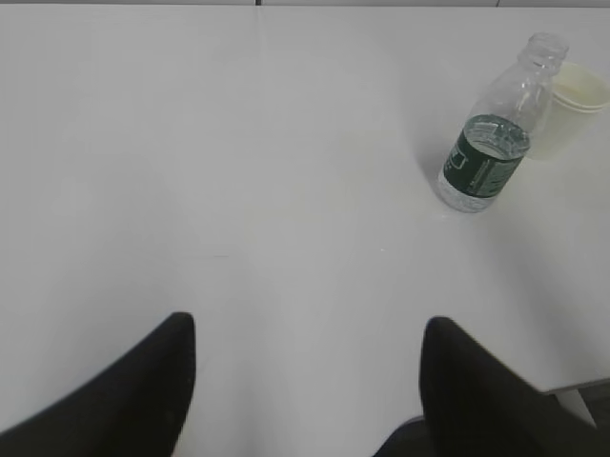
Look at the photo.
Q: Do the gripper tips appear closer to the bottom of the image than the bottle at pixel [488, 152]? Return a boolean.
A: true
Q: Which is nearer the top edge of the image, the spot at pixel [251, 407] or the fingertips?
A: the fingertips
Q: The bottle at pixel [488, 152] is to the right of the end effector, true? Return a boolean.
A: true
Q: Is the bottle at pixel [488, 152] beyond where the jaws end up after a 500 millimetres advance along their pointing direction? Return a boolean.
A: false
